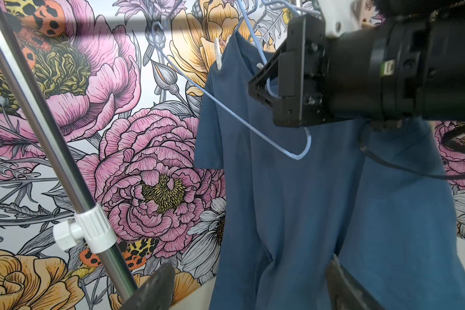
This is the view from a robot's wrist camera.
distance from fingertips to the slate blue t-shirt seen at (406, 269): 7 inches
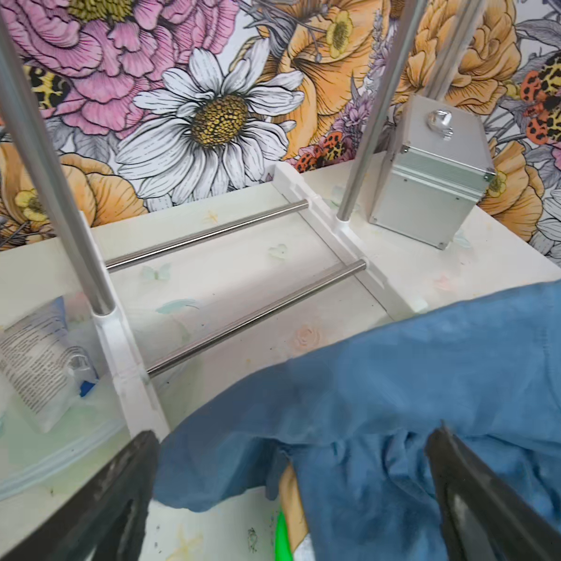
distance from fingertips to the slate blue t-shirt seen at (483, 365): 6 inches
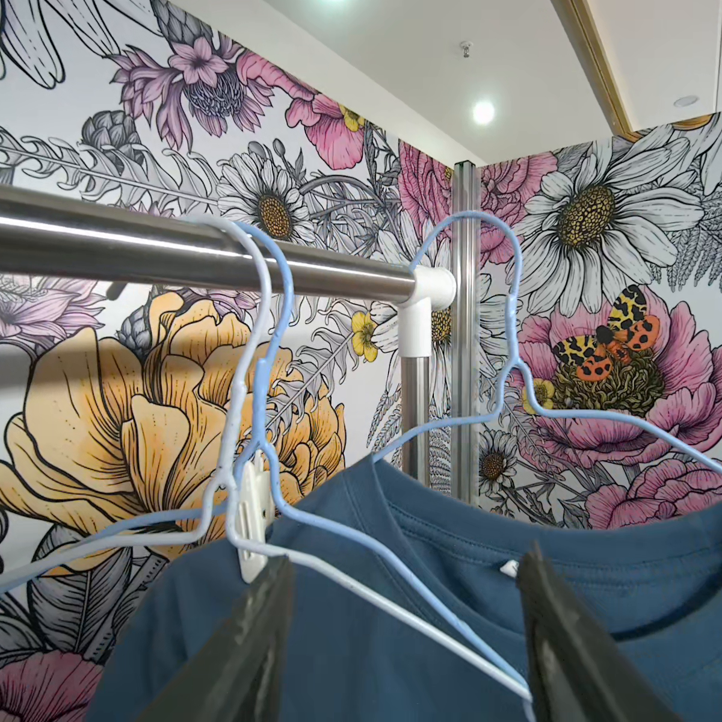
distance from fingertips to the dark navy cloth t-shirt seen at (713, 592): 7 inches
